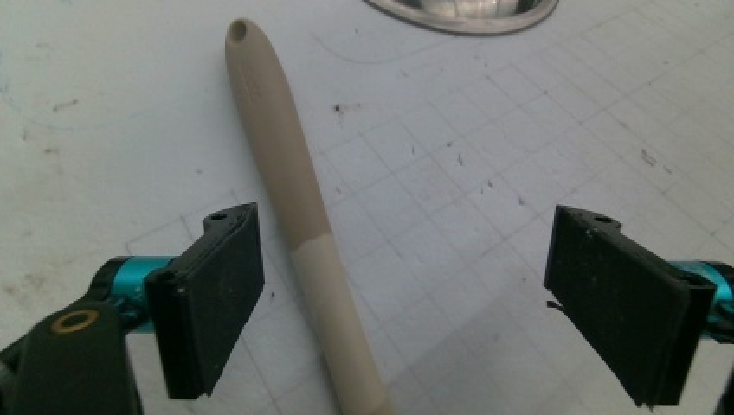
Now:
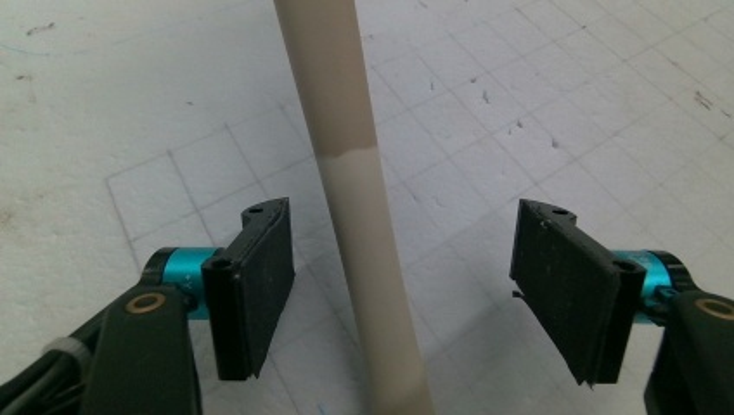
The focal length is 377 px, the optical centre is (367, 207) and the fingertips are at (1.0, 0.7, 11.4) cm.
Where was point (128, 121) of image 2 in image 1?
[145, 190]
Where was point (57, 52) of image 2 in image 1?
[81, 127]
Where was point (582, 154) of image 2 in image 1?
[544, 210]
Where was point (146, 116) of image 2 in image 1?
[160, 185]
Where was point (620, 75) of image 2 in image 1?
[577, 136]
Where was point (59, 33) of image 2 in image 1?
[82, 109]
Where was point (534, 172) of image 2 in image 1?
[502, 228]
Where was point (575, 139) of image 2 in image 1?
[538, 196]
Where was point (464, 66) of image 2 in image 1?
[441, 131]
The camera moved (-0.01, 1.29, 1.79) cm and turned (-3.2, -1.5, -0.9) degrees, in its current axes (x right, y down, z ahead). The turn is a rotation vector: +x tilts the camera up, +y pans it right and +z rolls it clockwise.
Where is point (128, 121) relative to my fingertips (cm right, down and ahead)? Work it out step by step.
Same point in image 1: (145, 190)
Lens distortion: small
With the camera's turn undone = (145, 190) rotated by (3.2, 1.5, 0.9) degrees = (158, 166)
Shift in y = 166 - 121 = 45 px
Pixels from centre = 166 - 207 = -41 px
Depth = (focal length × move down - pixels from centre × move ahead) / shift = (377 × 1.29 - (-41) × 1.79) / 45 = (486.33 - (-73.39)) / 45 = 559.72 / 45 = 12.4 cm
Right of the camera = (x - centre x) × depth / focal length = (128 - 367) × 12.4 / 377 = -7.9 cm
Down from the camera = (y - centre y) × depth / focal length = (121 - 207) × 12.4 / 377 = -2.8 cm
Offset = (right, down, depth) - fingertips = (-7.9, -2.8, 12.4) - (1.0, 0.7, 11.4) = (-8.9, -3.5, 1.0) cm
Between the fingers? no
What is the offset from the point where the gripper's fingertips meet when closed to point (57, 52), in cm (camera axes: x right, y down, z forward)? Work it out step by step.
Same point in image 1: (81, 127)
Lens distortion: small
With the camera's turn undone = (81, 127) rotated by (3.2, 1.5, 0.9) degrees = (94, 102)
Shift in y = 102 - 52 = 50 px
Pixels from centre = 102 - 207 = -105 px
Depth = (focal length × move down - pixels from centre × move ahead) / shift = (377 × 1.29 - (-105) × 1.79) / 50 = (486.33 - (-187.95)) / 50 = 674.28 / 50 = 13.5 cm
Right of the camera = (x - centre x) × depth / focal length = (57 - 367) × 13.5 / 377 = -11.1 cm
Down from the camera = (y - centre y) × depth / focal length = (52 - 207) × 13.5 / 377 = -5.6 cm
Offset = (right, down, depth) - fingertips = (-11.1, -5.6, 13.5) - (1.0, 0.7, 11.4) = (-12.1, -6.3, 2.1) cm
Between the fingers? no
